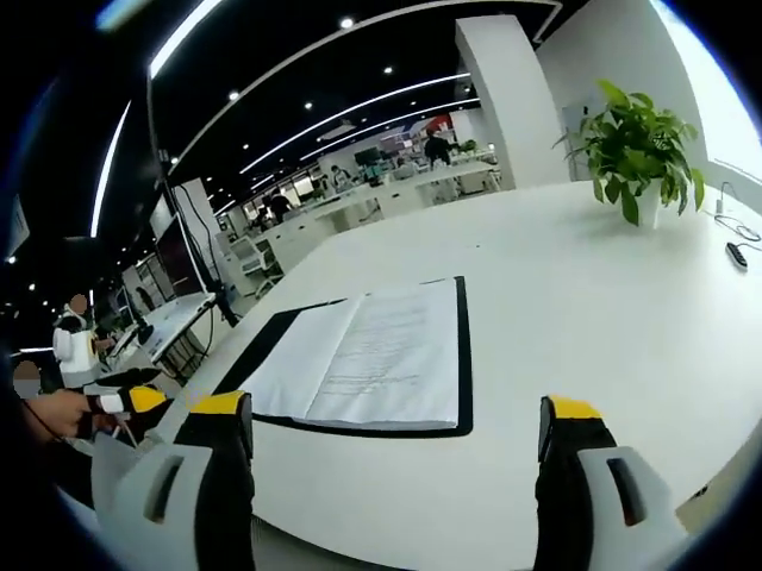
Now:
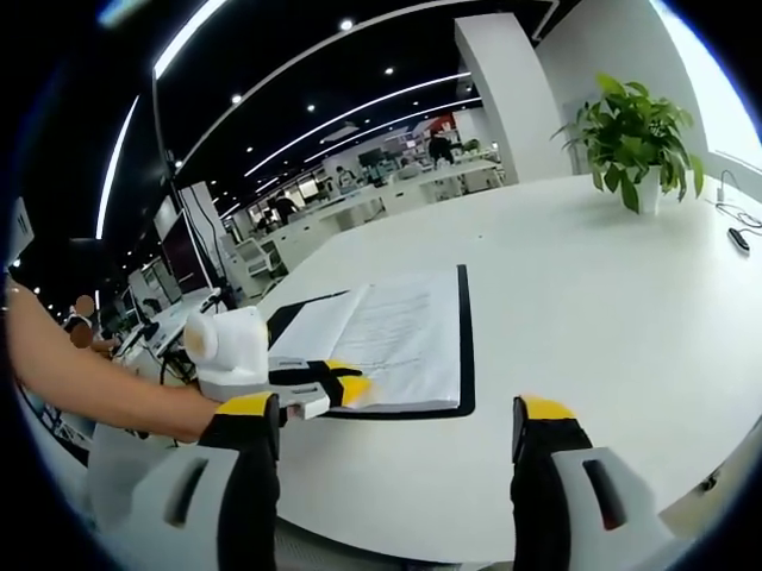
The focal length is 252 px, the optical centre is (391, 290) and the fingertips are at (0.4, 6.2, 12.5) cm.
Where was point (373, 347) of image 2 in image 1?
[370, 361]
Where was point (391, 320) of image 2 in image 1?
[388, 333]
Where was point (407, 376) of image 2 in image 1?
[406, 393]
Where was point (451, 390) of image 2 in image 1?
[450, 411]
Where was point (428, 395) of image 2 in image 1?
[426, 414]
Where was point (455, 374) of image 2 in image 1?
[453, 393]
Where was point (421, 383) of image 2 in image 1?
[419, 401]
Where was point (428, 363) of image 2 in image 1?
[426, 381]
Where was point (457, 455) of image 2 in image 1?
[456, 472]
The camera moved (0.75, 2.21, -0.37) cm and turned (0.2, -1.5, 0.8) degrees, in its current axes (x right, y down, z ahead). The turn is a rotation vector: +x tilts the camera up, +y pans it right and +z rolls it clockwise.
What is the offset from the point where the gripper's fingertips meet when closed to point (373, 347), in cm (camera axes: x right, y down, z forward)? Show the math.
Same point in image 1: (370, 361)
Lens distortion: too large to triangulate
Estimated depth ≈ 33.5 cm
Right of the camera ≈ -2.4 cm
Down from the camera ≈ 7.8 cm
Offset = (right, down, depth) - fingertips = (-2.4, 7.8, 33.5) - (0.4, 6.2, 12.5) = (-2.8, 1.6, 21.0) cm
Between the fingers? no
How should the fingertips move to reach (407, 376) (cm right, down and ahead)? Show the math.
Same point in image 1: (406, 393)
Lens distortion: too large to triangulate
Estimated depth ≈ 26.3 cm
Right of the camera ≈ 1.8 cm
Down from the camera ≈ 9.4 cm
Offset = (right, down, depth) - fingertips = (1.8, 9.4, 26.3) - (0.4, 6.2, 12.5) = (1.4, 3.2, 13.8) cm
Between the fingers? no
